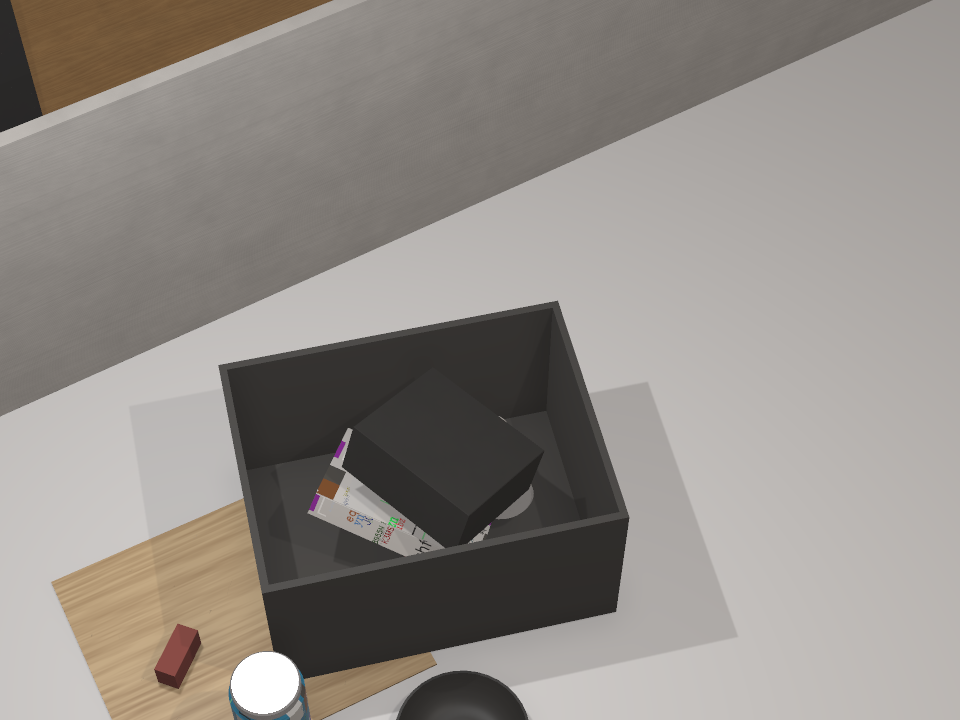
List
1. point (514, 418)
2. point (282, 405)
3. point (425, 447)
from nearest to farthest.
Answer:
1. point (425, 447)
2. point (282, 405)
3. point (514, 418)

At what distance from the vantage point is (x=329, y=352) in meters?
2.08

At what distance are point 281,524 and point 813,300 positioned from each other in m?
0.76

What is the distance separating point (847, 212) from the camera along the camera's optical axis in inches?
98.05

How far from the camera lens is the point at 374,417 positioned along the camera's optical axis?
79.92 inches

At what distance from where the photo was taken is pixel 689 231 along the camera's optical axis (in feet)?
8.10

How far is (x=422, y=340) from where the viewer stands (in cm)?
210.7

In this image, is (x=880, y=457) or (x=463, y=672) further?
(x=880, y=457)

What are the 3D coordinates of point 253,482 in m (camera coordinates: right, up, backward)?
(-0.278, -0.150, -2.231)

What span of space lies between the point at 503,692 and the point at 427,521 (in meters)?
0.22

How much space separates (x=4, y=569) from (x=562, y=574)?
0.67 meters

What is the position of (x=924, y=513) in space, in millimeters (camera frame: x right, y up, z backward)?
(542, -187, -2216)

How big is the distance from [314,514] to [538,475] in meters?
0.31

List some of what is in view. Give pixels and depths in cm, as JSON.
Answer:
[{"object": "block", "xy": [177, 656], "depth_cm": 206.2}]

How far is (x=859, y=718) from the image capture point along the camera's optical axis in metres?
2.06

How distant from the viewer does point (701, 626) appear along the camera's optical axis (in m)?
2.13

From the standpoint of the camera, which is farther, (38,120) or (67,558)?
(67,558)

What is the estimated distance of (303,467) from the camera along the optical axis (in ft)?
7.36
